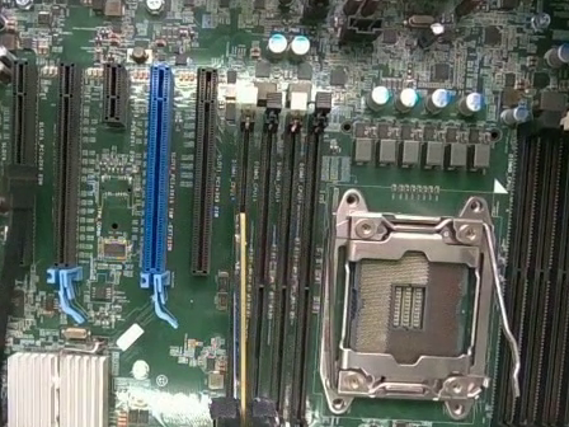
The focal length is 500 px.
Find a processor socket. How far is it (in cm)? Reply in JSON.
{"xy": [405, 278], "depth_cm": 22.6}
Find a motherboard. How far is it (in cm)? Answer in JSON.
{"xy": [324, 189], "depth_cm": 22.6}
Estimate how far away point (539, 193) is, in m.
0.222
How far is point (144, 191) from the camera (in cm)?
22.8
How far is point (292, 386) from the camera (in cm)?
23.0
